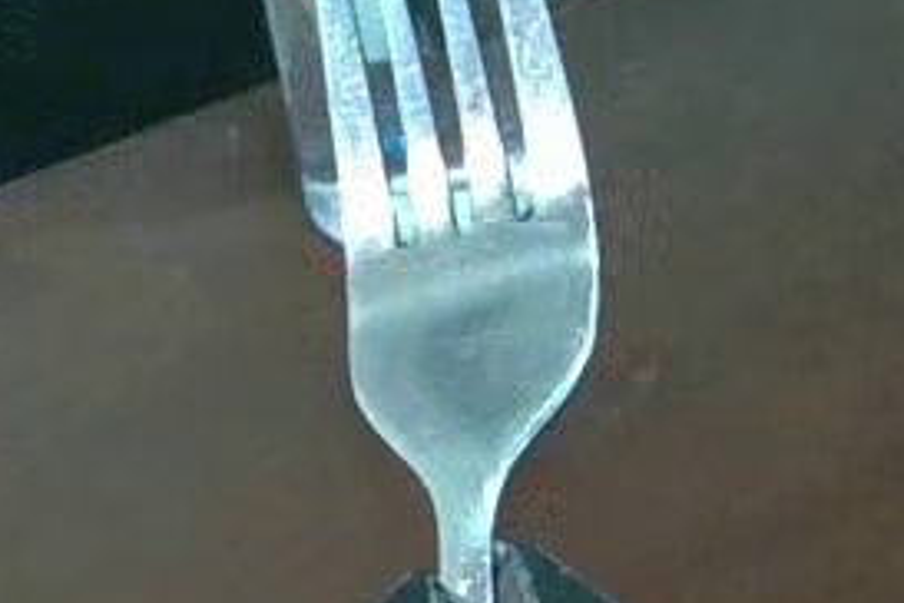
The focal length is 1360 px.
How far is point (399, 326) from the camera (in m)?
0.133
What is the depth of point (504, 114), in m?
0.147
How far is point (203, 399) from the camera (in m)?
0.361
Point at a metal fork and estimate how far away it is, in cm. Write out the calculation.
Pixel: (475, 250)
Edges: (343, 234), (590, 208)
Apparent span = sqrt((590 - 343)^2 + (234 - 208)^2) = 248 px
Physical span: about 2.5 cm
Distance = focal length * physical span / apparent span = 1360 * 2.5 / 248 = 13.7 cm
